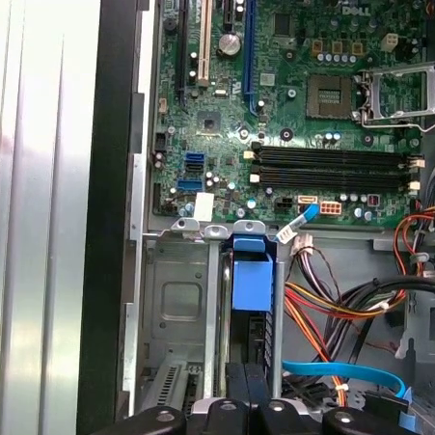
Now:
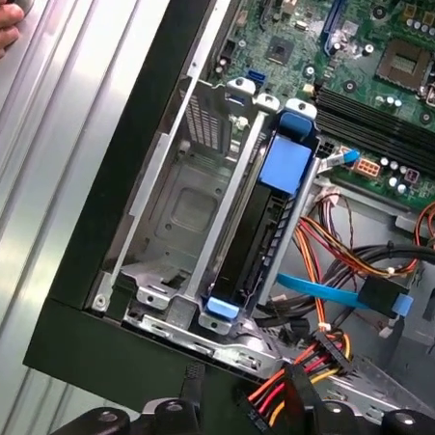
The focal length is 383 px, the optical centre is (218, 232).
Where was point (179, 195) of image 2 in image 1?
[162, 291]
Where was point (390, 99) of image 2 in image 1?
[328, 135]
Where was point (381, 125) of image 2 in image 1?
[329, 163]
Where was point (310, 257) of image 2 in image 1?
[304, 321]
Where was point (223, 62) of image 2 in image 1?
[159, 155]
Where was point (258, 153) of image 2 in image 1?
[224, 278]
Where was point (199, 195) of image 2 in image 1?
[180, 284]
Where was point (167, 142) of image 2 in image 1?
[134, 310]
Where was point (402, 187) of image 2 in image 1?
[368, 214]
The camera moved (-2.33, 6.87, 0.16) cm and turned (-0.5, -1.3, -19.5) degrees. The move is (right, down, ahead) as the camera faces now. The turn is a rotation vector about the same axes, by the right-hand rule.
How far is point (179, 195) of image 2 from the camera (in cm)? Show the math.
In image 1: (162, 291)
Lens distortion: small
With the camera's turn undone = (162, 291) rotated by (0.5, 1.3, 19.5) degrees = (155, 267)
Disparity in y = 267 - 195 = 72 px
Pixels from centre = 267 - 232 = 35 px
Depth = (focal length · move down - pixels from centre · move ahead) / disparity = (383 · 6.87 - 35 · 0.16) / 72 = (2631.21 - 5.6) / 72 = 2625.61 / 72 = 36.5 cm
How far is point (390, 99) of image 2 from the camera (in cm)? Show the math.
In image 1: (328, 135)
Lens distortion: small
With the camera's turn undone = (328, 135) rotated by (0.5, 1.3, 19.5) degrees = (364, 175)
Disparity in y = 175 - 99 = 76 px
Pixels from centre = 175 - 232 = -57 px
Depth = (focal length · move down - pixels from centre · move ahead) / disparity = (383 · 6.87 - (-57) · 0.16) / 76 = (2631.21 - (-9.12)) / 76 = 2640.33 / 76 = 34.7 cm
